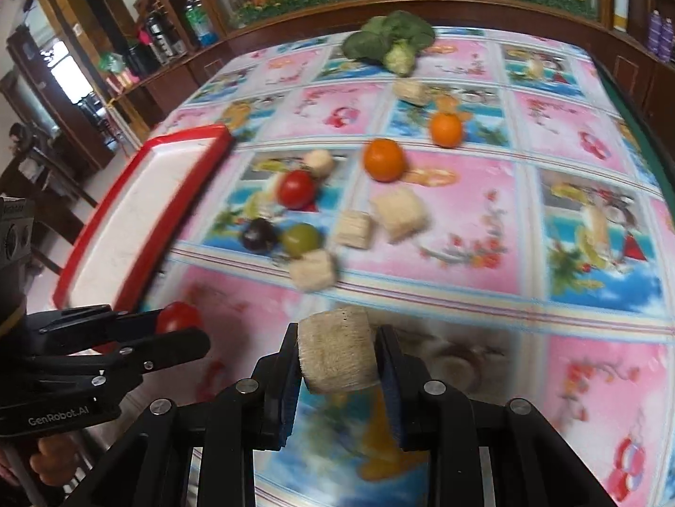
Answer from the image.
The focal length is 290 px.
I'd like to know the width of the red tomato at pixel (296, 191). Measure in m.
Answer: 0.031 m
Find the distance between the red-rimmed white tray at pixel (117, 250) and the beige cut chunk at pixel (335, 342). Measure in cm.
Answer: 33.1 cm
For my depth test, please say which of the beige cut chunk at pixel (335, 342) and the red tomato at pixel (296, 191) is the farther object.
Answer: the red tomato
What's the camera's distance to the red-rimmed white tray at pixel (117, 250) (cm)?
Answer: 28.6 cm
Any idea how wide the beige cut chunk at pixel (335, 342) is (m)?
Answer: 0.027 m
